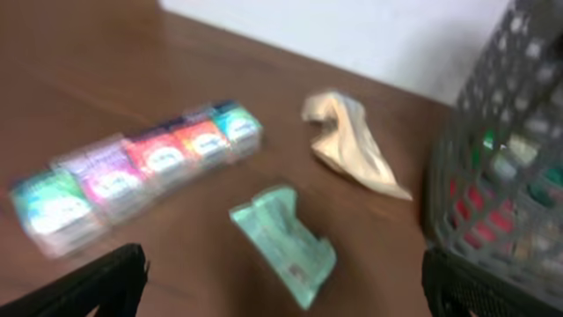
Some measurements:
Does a leftward translation of the gripper move it away from the light green packet at pixel <300, 255>? Reply YES or NO.
YES
If the gripper wants to line up with the beige packet at pixel <345, 146>, which way should it move laterally?
right
Which way does the light green packet at pixel <300, 255> have to go in the picture to reach the beige packet at pixel <345, 146>? Up or down?
up
Would the fingertips overshoot the light green packet at pixel <300, 255> if the gripper advanced 7.9 centimeters? Reply YES or NO.
NO
